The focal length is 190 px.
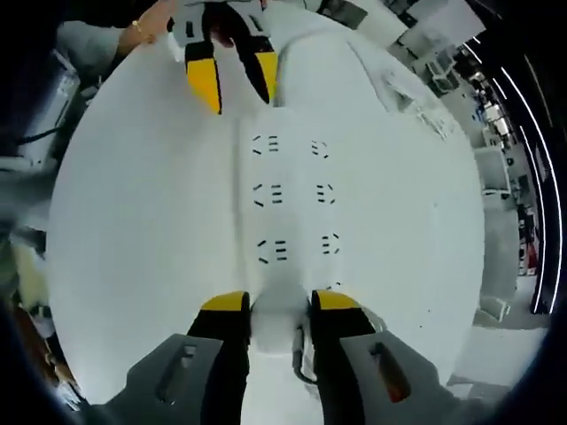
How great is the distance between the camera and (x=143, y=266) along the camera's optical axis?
136 mm

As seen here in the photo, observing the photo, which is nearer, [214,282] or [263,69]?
[263,69]

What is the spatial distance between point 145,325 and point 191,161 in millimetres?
175

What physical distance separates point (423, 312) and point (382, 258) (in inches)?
7.24

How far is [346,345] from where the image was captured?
0.176 feet

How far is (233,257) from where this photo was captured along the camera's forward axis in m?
0.164

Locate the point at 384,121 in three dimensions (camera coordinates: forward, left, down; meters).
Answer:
(0.258, -0.175, -0.153)

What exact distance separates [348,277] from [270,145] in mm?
162

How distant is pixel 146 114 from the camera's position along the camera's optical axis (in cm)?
15.2

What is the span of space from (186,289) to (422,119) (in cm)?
52.6

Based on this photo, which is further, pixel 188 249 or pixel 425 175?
pixel 425 175

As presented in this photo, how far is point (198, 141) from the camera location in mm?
167

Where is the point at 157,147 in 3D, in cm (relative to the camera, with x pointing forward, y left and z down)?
(15.3, 12.8, -6.6)

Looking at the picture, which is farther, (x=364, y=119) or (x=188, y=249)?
(x=364, y=119)

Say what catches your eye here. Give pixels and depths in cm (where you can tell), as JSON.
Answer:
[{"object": "cable", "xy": [297, 361]}, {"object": "white desk", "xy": [133, 221], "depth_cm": 13.8}]

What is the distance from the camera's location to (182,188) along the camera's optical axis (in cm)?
15.8

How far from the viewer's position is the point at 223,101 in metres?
0.181

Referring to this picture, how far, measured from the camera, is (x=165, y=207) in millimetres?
150
